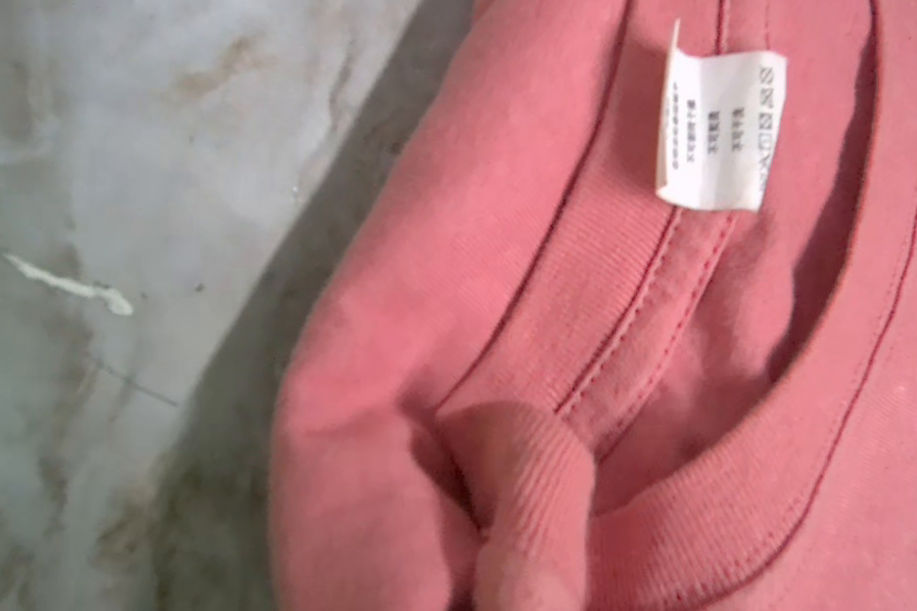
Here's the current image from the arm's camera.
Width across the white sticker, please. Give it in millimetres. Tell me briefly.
Roughly 19 mm.

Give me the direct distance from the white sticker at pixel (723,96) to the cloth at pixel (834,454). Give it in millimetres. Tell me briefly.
~60 mm

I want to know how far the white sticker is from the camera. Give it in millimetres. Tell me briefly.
The depth is 111 mm.

